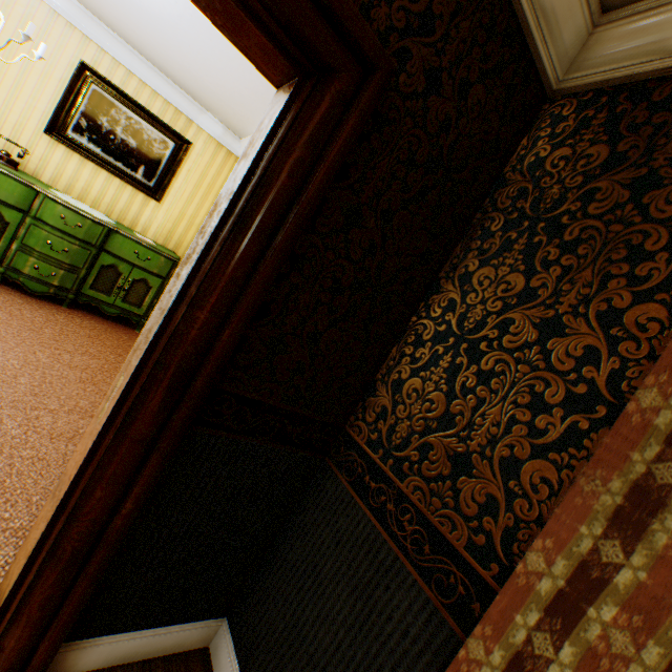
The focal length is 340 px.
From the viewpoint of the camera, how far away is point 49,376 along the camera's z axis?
2.84 meters

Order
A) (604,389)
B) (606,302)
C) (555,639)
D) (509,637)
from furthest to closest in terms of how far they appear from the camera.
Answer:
(606,302) → (604,389) → (509,637) → (555,639)

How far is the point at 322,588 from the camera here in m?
1.33

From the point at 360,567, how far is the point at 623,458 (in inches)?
37.1

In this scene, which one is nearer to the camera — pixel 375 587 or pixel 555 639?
pixel 555 639

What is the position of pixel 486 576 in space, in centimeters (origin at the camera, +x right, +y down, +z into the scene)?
(43, 70, 97)

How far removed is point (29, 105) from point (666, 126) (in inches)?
233

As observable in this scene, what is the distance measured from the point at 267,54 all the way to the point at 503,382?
4.10 feet

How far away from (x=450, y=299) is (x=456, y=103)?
28.8 inches

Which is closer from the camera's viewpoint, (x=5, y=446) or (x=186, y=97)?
(x=5, y=446)

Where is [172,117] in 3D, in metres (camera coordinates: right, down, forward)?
(-2.29, -3.08, 4.72)

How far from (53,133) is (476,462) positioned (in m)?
5.80

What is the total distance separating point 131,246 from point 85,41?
2436 mm

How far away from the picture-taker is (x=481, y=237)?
4.71 feet

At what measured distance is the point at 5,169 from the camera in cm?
354

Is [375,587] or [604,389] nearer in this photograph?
[604,389]

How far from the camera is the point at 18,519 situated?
1692 millimetres

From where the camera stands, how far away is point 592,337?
1.01 meters

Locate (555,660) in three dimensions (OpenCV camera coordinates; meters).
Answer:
(0.49, 0.72, 0.75)

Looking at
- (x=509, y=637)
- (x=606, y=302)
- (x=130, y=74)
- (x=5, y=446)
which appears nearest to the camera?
(x=509, y=637)

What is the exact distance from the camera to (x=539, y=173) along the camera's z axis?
1354 mm

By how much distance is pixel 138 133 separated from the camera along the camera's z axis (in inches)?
181

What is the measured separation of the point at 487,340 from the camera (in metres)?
1.24
